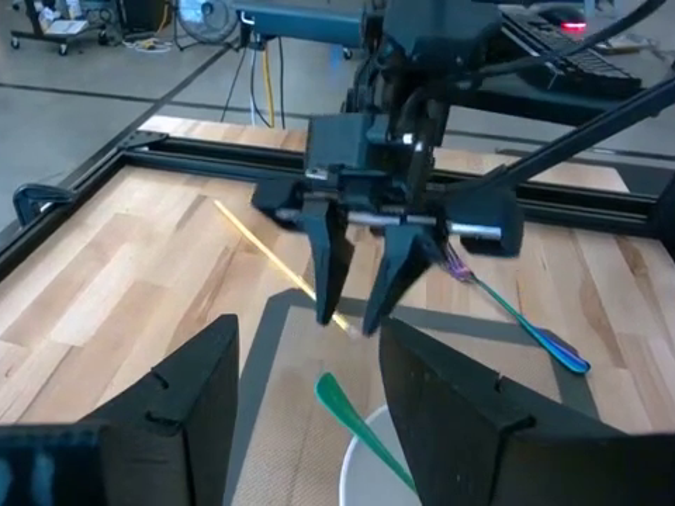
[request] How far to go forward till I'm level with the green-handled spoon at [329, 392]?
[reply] Around 13.1 cm
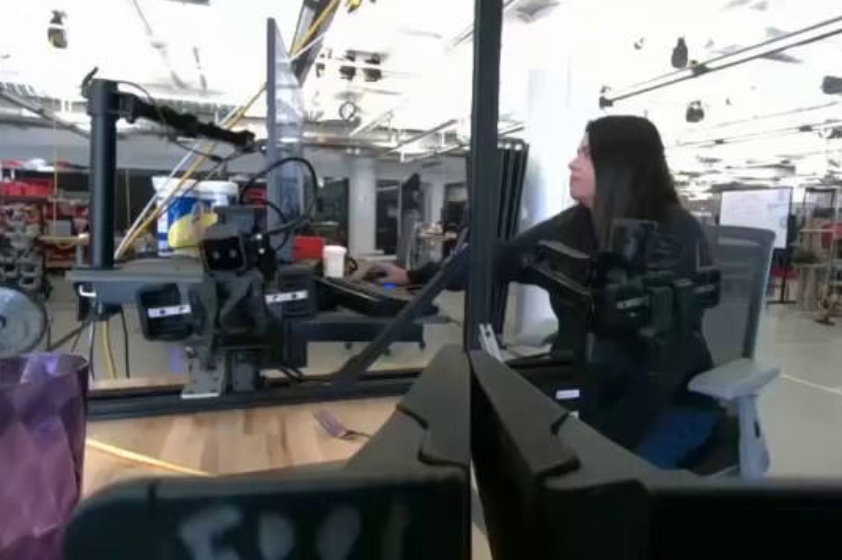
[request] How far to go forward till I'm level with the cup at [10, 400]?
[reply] Around 16.7 cm
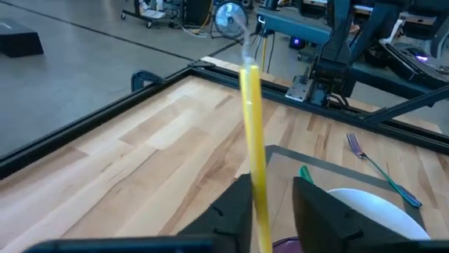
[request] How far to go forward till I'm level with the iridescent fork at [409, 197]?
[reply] Around 29.2 cm
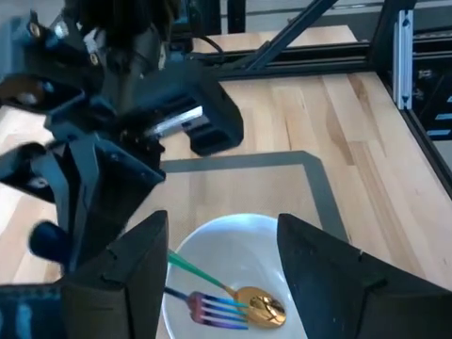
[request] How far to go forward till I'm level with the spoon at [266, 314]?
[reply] Around 13.4 cm
